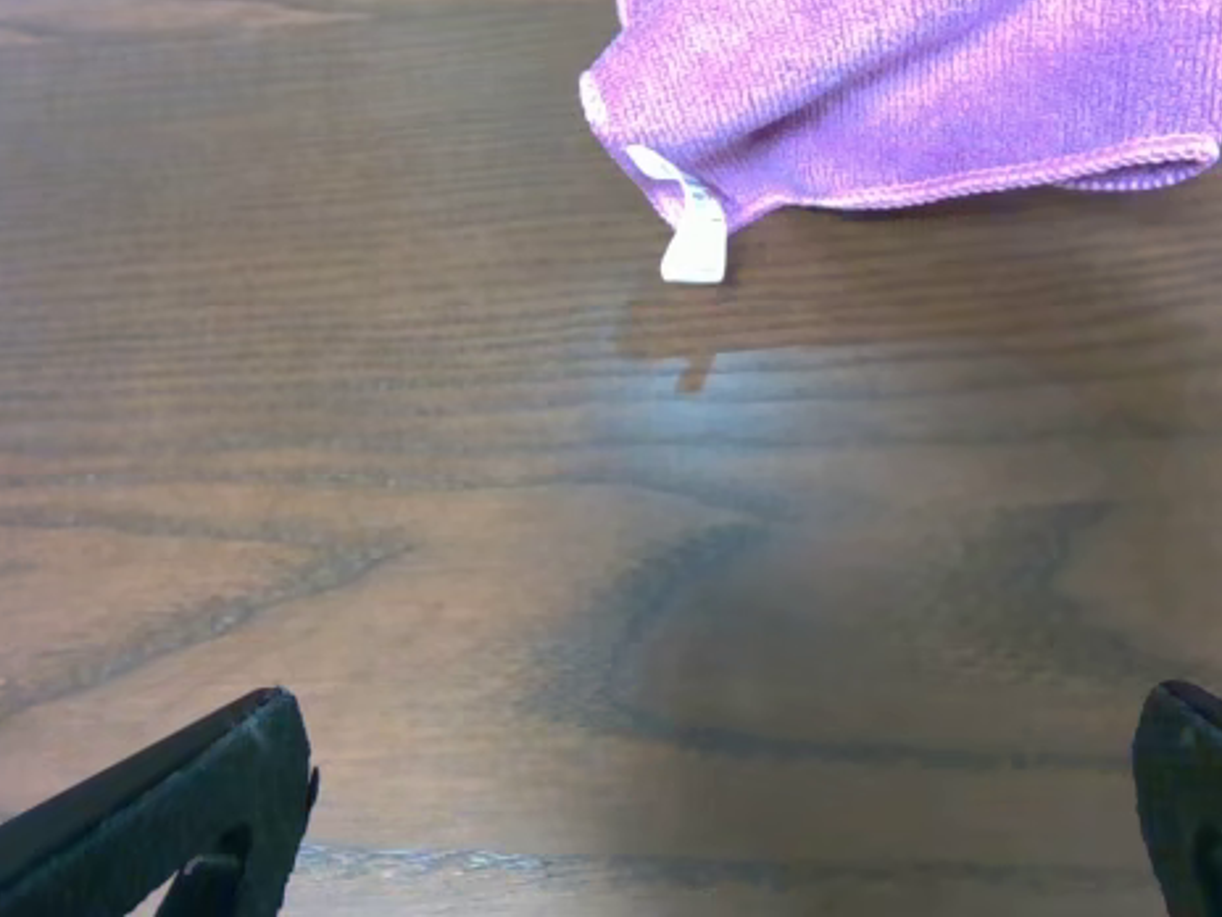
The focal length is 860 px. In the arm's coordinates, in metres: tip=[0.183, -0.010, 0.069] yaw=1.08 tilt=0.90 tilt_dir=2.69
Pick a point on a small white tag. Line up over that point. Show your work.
Small white tag: at (696, 256)
Going straight down, the gripper lands at: (726, 807)
Error right in the picture ≈ -0.007 m
Error up in the picture ≈ 0.121 m
Picture right, in the arm's axes = (cos(yaw), sin(yaw)) = (cos(1.08), sin(1.08)) = (0.471, 0.882)
Picture up, in the arm's axes = (-sin(yaw), cos(yaw)) = (-0.882, 0.471)
Move = error right × picture right + error up × picture up = -0.007 × (0.471, 0.882) + 0.121 × (-0.882, 0.471) = (-0.110, 0.051) m
Target = tip + move = (0.183, -0.010) + (-0.110, 0.051) = (0.073, 0.041) m
Distance to move = √((-0.110)² + 0.051²) = 0.121 m
Lined up before the move (within 0.02 m)? 0.121 ≥ 0.02, so no
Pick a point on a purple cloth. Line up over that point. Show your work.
Purple cloth: at (836, 88)
Going straight down, the gripper lands at: (726, 807)
Error right in the picture ≈ 0.026 m
Error up in the picture ≈ 0.143 m
Picture right, in the arm's axes = (cos(yaw), sin(yaw)) = (cos(1.08), sin(1.08)) = (0.471, 0.882)
Picture up, in the arm's axes = (-sin(yaw), cos(yaw)) = (-0.882, 0.471)
Move = error right × picture right + error up × picture up = 0.026 × (0.471, 0.882) + 0.143 × (-0.882, 0.471) = (-0.114, 0.090) m
Target = tip + move = (0.183, -0.010) + (-0.114, 0.090) = (0.069, 0.080) m
Distance to move = √((-0.114)² + 0.090²) = 0.145 m
Lined up before the move (within 0.02 m)? 0.145 ≥ 0.02, so no
